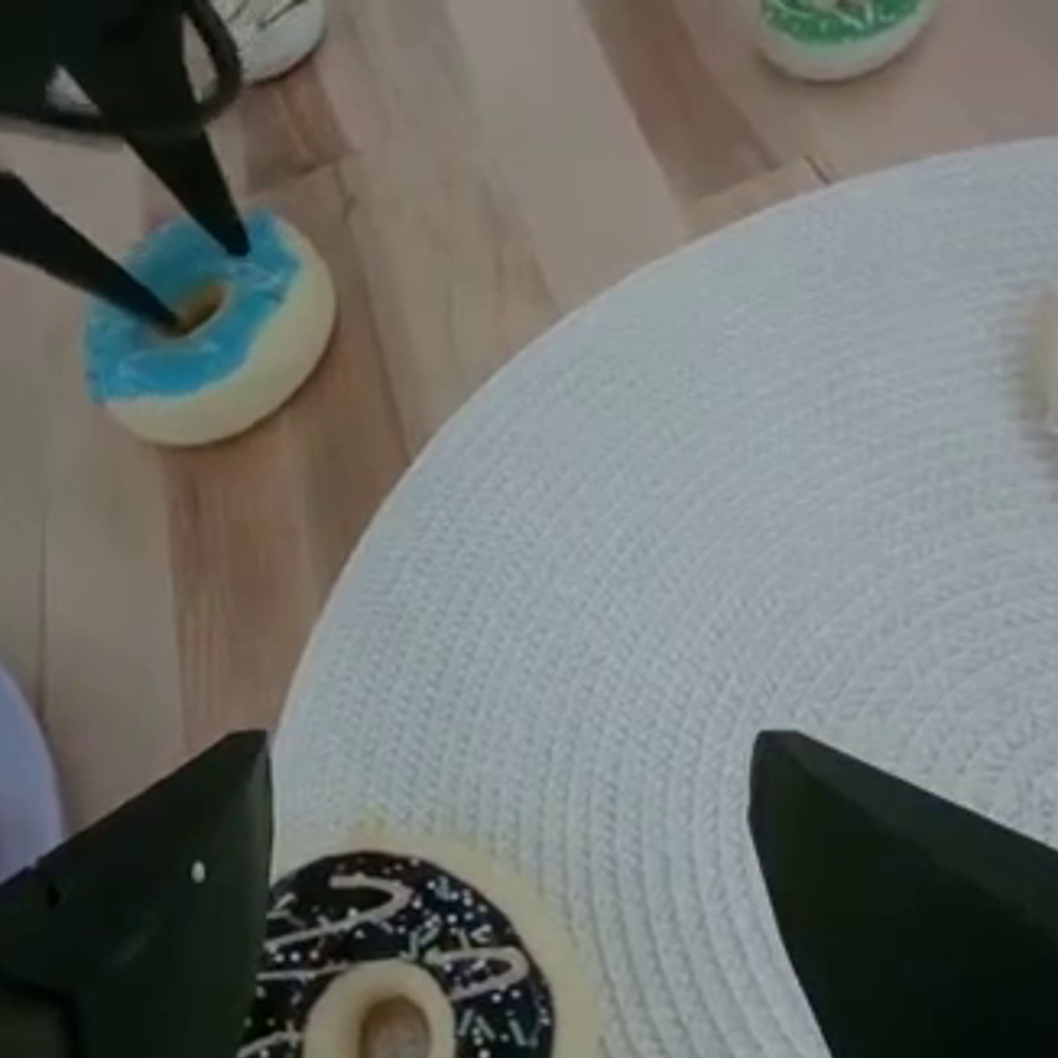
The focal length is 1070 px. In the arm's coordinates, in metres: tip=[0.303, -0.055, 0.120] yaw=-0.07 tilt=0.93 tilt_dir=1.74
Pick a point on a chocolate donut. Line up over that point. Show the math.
Chocolate donut: at (394, 1023)
Spot straight below the gripper: (658, 997)
Gap right in the image ≈ -0.050 m
Gap up in the image ≈ -0.005 m
Image right, in the arm's axes = (cos(yaw), sin(yaw)) = (cos(-0.07), sin(-0.07)) = (0.998, -0.070)
Image up, in the arm's axes = (-sin(yaw), cos(yaw)) = (0.070, 0.998)
Move = gap right × image right + gap up × image up = -0.050 × (0.998, -0.070) + (-0.005) × (0.070, 0.998) = (-0.050, -0.001) m
New position = tip + move = (0.303, -0.055) + (-0.050, -0.001) = (0.253, -0.056) m
Length of the move = √((-0.050)² + (-0.001)²) = 0.050 m
Lined up already (within 0.02 m)? 0.050 ≥ 0.02, so no
